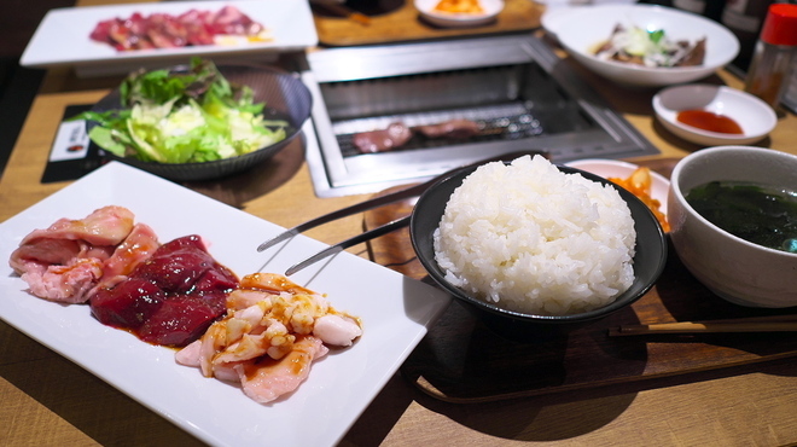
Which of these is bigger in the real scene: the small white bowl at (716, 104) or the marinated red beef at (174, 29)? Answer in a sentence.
That's the marinated red beef.
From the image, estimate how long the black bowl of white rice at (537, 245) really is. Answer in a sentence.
That's around 123 mm.
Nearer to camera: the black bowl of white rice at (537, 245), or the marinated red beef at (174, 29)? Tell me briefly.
Should be the black bowl of white rice.
